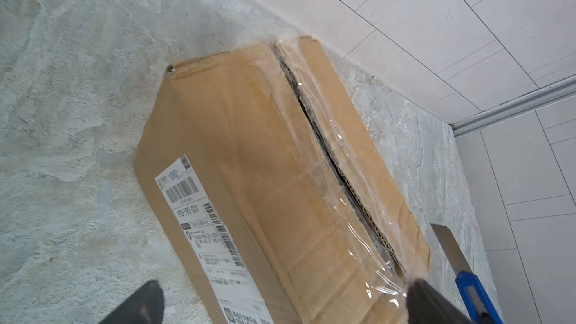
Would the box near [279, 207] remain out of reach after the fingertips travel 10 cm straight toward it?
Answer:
no
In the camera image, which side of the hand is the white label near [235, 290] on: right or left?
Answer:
left
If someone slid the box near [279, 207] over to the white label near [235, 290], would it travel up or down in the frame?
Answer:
down
